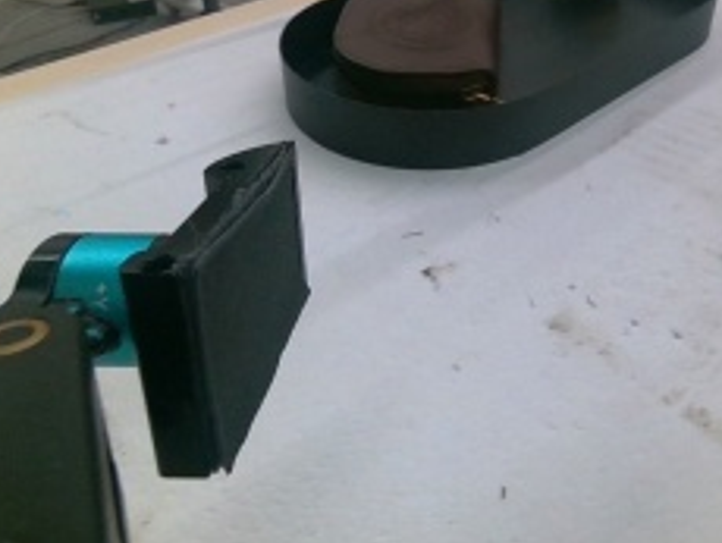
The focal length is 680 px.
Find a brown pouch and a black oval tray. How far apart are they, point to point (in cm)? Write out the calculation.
Brown pouch: at (415, 29), depth: about 35.5 cm
Black oval tray: at (588, 42), depth: about 41.6 cm
Offset across the image: about 10.1 cm
Depth offset = 41.6 - 35.5 = 6.1 cm
Straight-line distance = sqrt(offset across the image^2 + depth offset^2) = sqrt(10.1^2 + 6.1^2) = 11.8 cm
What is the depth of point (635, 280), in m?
0.250
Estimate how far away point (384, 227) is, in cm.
27.2
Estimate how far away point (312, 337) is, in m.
0.225
